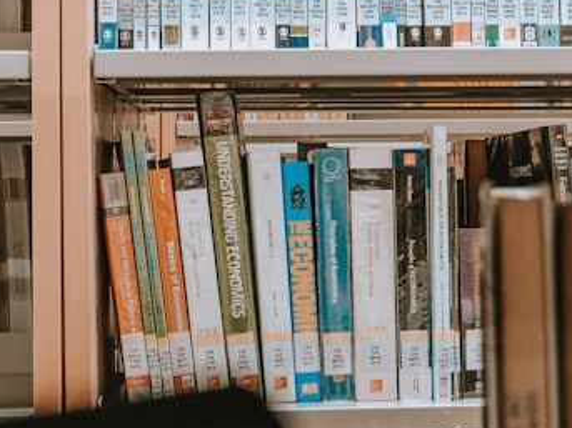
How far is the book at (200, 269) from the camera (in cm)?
143.0
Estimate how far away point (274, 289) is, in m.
1.428
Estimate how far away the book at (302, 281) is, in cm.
143.4
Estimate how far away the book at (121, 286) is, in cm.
143.1
